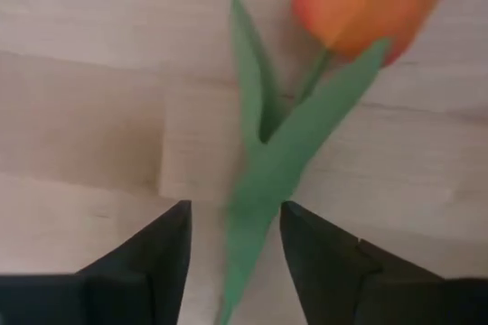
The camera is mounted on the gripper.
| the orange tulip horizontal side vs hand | right |
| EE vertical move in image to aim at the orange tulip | up |
